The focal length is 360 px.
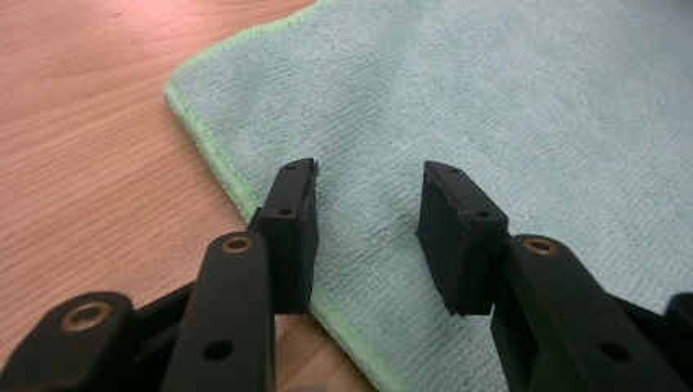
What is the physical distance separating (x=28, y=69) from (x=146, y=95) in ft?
0.149

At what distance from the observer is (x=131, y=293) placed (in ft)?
0.317

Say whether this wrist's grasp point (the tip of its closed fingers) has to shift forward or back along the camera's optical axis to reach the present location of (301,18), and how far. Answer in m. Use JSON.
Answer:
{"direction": "forward", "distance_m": 0.023}

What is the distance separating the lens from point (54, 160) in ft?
0.371

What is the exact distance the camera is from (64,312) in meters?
0.055

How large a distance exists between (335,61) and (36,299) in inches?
4.51

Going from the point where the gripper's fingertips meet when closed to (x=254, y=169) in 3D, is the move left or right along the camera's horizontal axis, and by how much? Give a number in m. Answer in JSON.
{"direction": "left", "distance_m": 0.037}

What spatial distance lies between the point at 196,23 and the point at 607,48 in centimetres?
17.7

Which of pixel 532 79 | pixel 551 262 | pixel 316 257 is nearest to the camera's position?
pixel 551 262

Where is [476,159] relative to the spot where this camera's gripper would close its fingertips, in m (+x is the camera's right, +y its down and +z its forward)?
(0.032, -0.018, 0.002)

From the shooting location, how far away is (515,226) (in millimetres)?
104

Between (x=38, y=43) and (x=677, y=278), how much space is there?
230 millimetres

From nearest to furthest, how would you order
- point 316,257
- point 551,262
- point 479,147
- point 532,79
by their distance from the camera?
point 551,262, point 316,257, point 479,147, point 532,79

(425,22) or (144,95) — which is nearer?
(144,95)

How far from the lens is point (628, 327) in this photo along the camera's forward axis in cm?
5.2

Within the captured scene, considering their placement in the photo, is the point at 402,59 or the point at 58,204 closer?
the point at 58,204

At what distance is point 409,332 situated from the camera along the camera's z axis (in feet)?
0.283

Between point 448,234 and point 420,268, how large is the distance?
0.75 inches

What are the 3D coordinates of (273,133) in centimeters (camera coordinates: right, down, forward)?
(-2.2, -1.9, 10.8)

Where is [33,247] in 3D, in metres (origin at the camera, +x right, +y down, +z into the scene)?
(-0.089, 0.015, 0.100)

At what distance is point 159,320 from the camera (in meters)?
0.064

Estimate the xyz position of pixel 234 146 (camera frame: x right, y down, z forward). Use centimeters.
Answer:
(-3.3, -1.5, 10.5)

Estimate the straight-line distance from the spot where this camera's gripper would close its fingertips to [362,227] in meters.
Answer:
0.016

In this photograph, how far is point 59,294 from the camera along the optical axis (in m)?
0.095

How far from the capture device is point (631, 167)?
0.393 feet

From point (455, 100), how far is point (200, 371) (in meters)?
0.116

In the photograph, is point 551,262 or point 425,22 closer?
point 551,262
